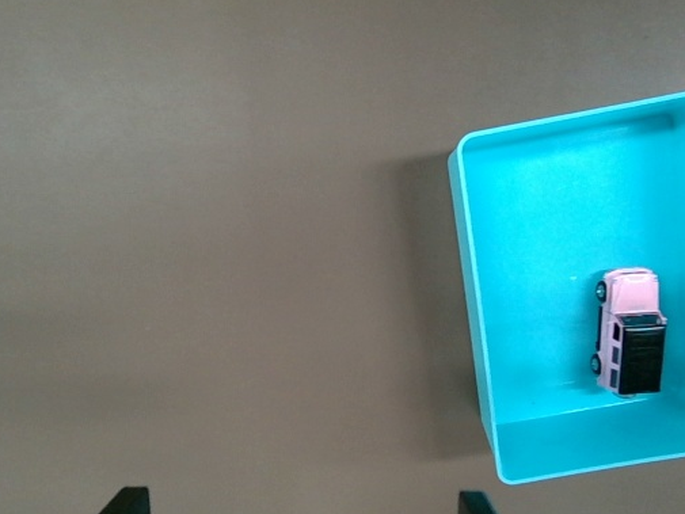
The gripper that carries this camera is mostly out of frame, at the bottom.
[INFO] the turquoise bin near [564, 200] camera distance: 19.5 inches
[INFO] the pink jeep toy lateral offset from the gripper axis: right 10.7 inches
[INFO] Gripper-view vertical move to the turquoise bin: up
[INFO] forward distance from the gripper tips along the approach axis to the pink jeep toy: 11.9 inches
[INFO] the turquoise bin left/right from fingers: right 8.8 inches
